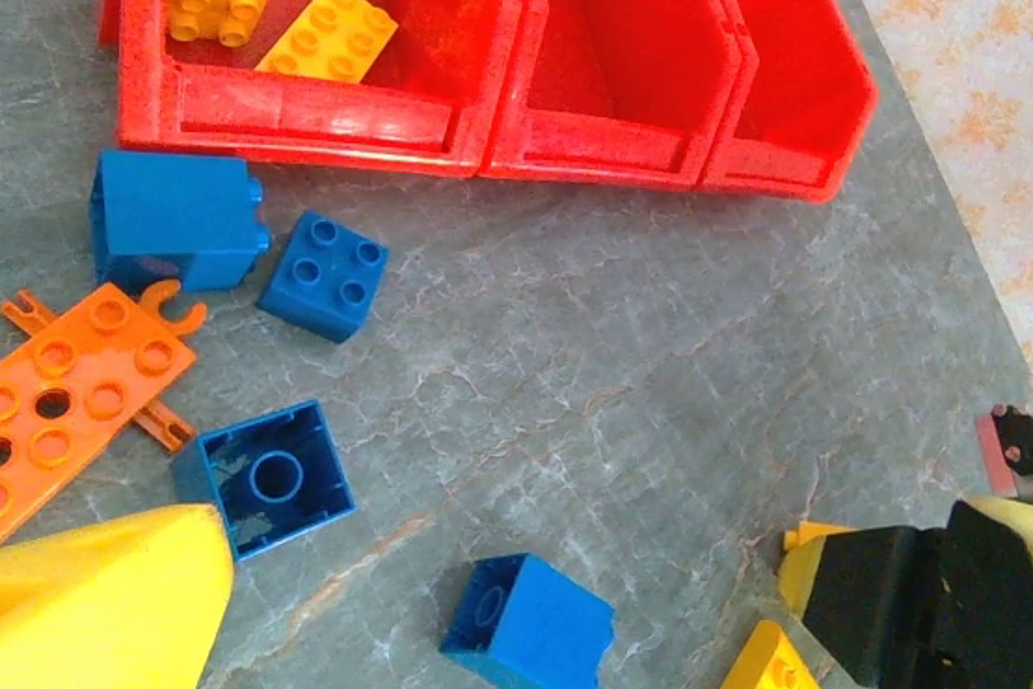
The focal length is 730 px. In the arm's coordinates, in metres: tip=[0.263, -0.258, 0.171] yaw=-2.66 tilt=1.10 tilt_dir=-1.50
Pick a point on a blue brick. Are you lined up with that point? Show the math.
Blue brick: at (529, 630)
Where the gripper would land if lowered vertically: (241, 613)
Gap right in the image ~ 0.075 m
Gap up in the image ~ -0.003 m
Image right, in the arm's axes = (cos(yaw), sin(yaw)) = (cos(-2.66), sin(-2.66)) = (-0.886, -0.463)
Image up, in the arm's axes = (-sin(yaw), cos(yaw)) = (0.463, -0.886)
Move = gap right * image right + gap up * image up = 0.075 * (-0.886, -0.463) + (-0.003) * (0.463, -0.886) = (-0.068, -0.032) m
Target = tip + move = (0.263, -0.258) + (-0.068, -0.032) = (0.195, -0.290) m
Distance to move = sqrt((-0.068)**2 + (-0.032)**2) = 0.075 m
Lined up (within 0.02 m)? 0.075 >= 0.02, so no
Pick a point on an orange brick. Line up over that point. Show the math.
Orange brick: at (73, 386)
Where the gripper would land if lowered vertically: (241, 613)
Gap right in the image ~ -0.057 m
Gap up in the image ~ 0.050 m
Image right, in the arm's axes = (cos(yaw), sin(yaw)) = (cos(-2.66), sin(-2.66)) = (-0.886, -0.463)
Image up, in the arm's axes = (-sin(yaw), cos(yaw)) = (0.463, -0.886)
Move = gap right * image right + gap up * image up = -0.057 * (-0.886, -0.463) + 0.050 * (0.463, -0.886) = (0.074, -0.018) m
Target = tip + move = (0.263, -0.258) + (0.074, -0.018) = (0.337, -0.276) m
Distance to move = sqrt(0.074**2 + (-0.018)**2) = 0.076 m
Already lined up (within 0.02 m)? 0.076 >= 0.02, so no
